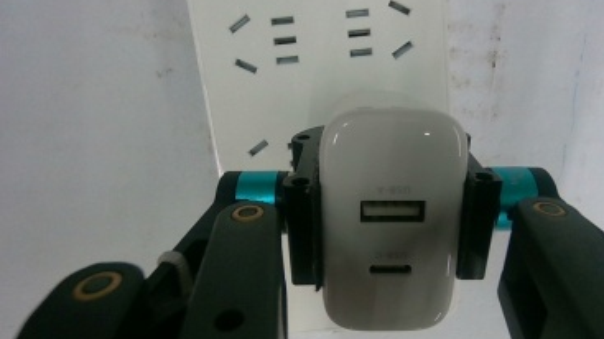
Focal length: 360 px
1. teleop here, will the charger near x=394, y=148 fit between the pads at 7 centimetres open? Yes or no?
Yes.
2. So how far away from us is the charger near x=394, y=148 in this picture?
The estimated depth of the charger near x=394, y=148 from the camera is 8.6 centimetres.
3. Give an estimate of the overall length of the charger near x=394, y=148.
Tip to tip, the charger near x=394, y=148 measures about 6.0 centimetres.
